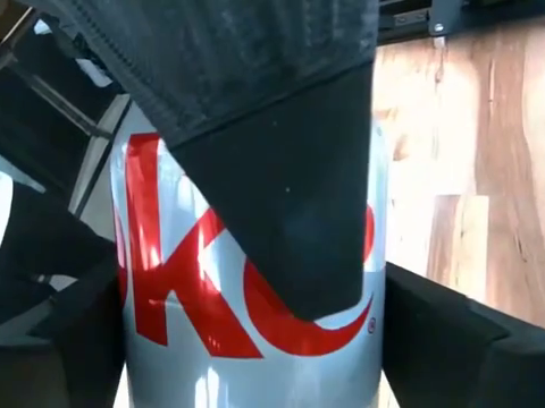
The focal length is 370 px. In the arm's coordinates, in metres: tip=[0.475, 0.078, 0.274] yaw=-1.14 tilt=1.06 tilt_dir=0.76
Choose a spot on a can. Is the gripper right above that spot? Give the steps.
Can: pixel (191, 306)
Where the gripper would land: (255, 266)
Gap right in the image ~ 0.001 m
Gap up in the image ~ -0.024 m
Image right, in the arm's axes = (cos(yaw), sin(yaw)) = (cos(-1.14), sin(-1.14)) = (0.418, -0.909)
Image up, in the arm's axes = (-sin(yaw), cos(yaw)) = (0.909, 0.418)
Move = gap right * image right + gap up * image up = 0.001 * (0.418, -0.909) + (-0.024) * (0.909, 0.418) = (-0.021, -0.011) m
Target = tip + move = (0.475, 0.078) + (-0.021, -0.011) = (0.454, 0.067) m
Length of the move = sqrt((-0.021)**2 + (-0.011)**2) = 0.024 m
Lined up (within 0.02 m)? 0.024 >= 0.02, so no
